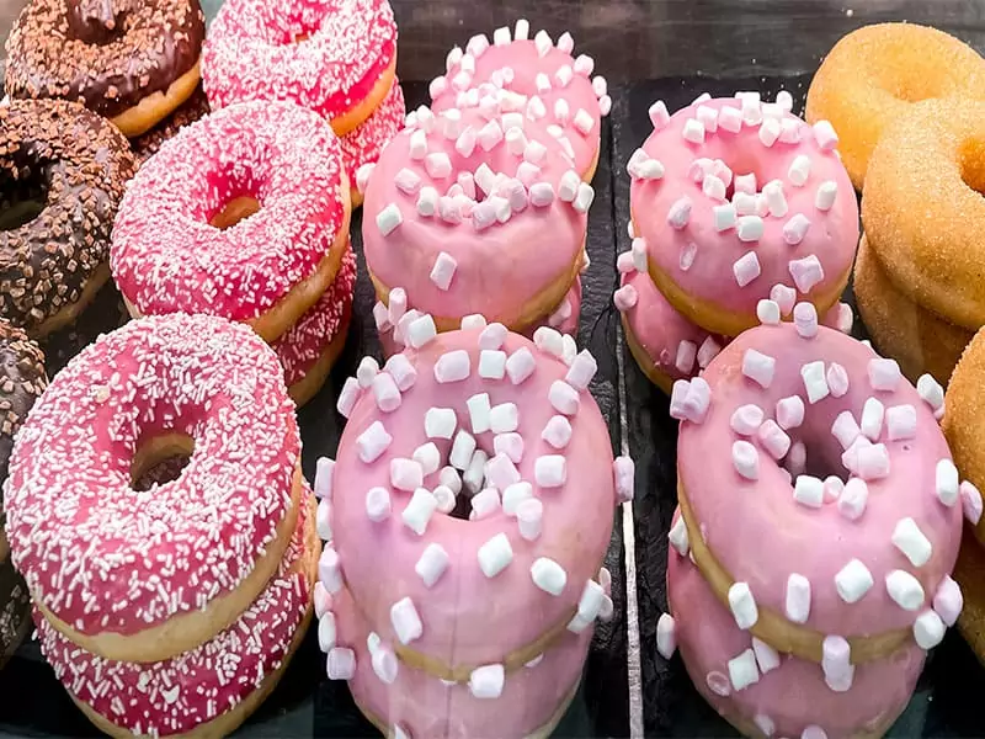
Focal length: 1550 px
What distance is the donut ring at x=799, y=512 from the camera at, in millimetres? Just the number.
439
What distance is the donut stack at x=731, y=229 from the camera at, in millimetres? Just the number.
512
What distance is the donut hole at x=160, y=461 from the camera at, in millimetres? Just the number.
520
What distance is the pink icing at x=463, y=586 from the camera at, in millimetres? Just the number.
433
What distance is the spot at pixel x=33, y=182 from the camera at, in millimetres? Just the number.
603
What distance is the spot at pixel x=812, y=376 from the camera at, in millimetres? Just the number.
466
